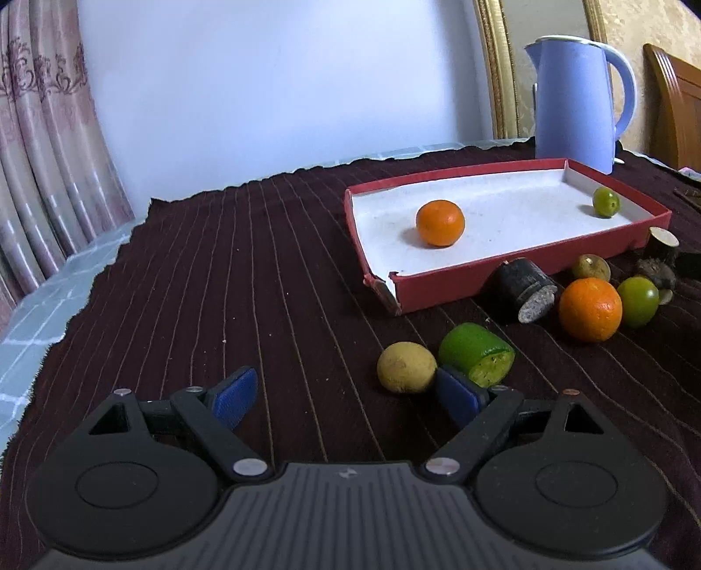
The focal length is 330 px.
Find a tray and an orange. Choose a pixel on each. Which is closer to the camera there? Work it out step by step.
Tray: at (524, 208), depth ≈ 30.9 cm
Orange: at (439, 218), depth ≈ 25.9 cm
Comparison: 25.9 < 30.9
Closer to the camera: orange
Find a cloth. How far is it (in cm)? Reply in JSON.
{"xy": [227, 279], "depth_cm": 29.7}
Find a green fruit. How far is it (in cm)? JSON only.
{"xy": [476, 351], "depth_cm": 14.2}
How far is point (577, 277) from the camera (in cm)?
19.4
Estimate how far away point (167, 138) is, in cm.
84.4
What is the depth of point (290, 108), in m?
0.81
